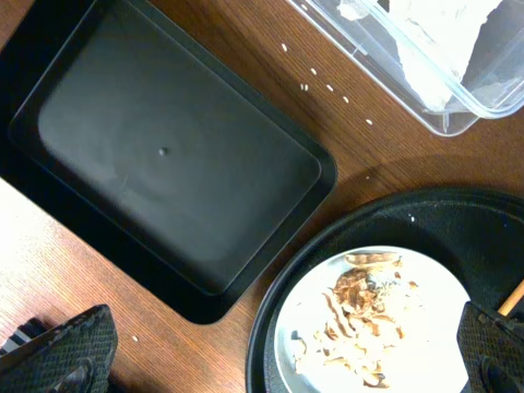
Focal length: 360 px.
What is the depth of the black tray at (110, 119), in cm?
29.5
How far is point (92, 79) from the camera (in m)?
0.317
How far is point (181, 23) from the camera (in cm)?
31.0
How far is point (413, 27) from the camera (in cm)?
27.5
